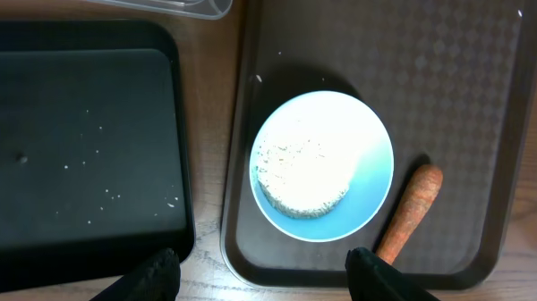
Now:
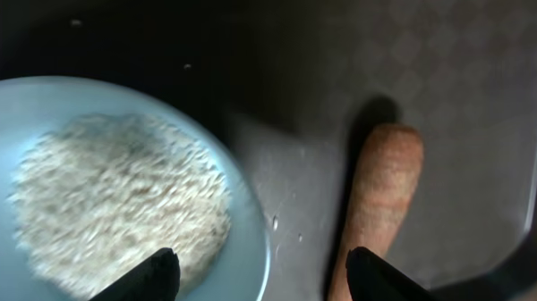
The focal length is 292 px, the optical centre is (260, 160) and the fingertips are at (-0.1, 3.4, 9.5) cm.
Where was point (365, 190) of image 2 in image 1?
[415, 189]
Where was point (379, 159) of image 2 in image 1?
[425, 175]
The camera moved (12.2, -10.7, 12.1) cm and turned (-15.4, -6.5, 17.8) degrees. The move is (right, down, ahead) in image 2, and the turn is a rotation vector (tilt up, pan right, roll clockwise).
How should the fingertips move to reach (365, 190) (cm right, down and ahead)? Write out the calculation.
Match in image 1: (415, 189)
Lens distortion: small
Without the rotation = (415, 189) rotated by (15.4, 6.5, -17.8) degrees = (455, 50)
Parallax in y = 50 - 190 = -140 px
Pixels from centre = 50 - 160 = -110 px
Depth = (focal length × move down - pixels from centre × move ahead) / parallax = (292 × (-10.7) - (-110) × 12.1) / (-140) = (-3124.4 - (-1331)) / (-140) = -1793.4 / (-140) = 12.8 cm
Right of the camera = (x - centre x) × depth / focal length = (365 - 260) × 12.8 / 292 = 4.6 cm
Down from the camera = (y - centre y) × depth / focal length = (190 - 160) × 12.8 / 292 = 1.3 cm
From the fingertips = (right, down, depth) - fingertips = (4.6, 1.3, 12.8) - (-0.1, 3.4, 9.5) = (4.7, -2.1, 3.3) cm
Would the fingertips close on that exact spot? no
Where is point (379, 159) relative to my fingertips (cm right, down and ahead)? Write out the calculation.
Match in image 1: (425, 175)
Lens distortion: small
Without the rotation = (425, 175) rotated by (15.4, 6.5, -17.8) degrees = (464, 30)
Parallax in y = 30 - 159 = -129 px
Pixels from centre = 30 - 160 = -130 px
Depth = (focal length × move down - pixels from centre × move ahead) / parallax = (292 × (-10.7) - (-130) × 12.1) / (-129) = (-3124.4 - (-1573)) / (-129) = -1551.4 / (-129) = 12.0 cm
Right of the camera = (x - centre x) × depth / focal length = (379 - 260) × 12.0 / 292 = 4.9 cm
Down from the camera = (y - centre y) × depth / focal length = (159 - 160) × 12.0 / 292 = 0.0 cm
From the fingertips = (right, down, depth) - fingertips = (4.9, 0.0, 12.0) - (-0.1, 3.4, 9.5) = (5.0, -3.4, 2.5) cm
Would the fingertips close on that exact spot? no
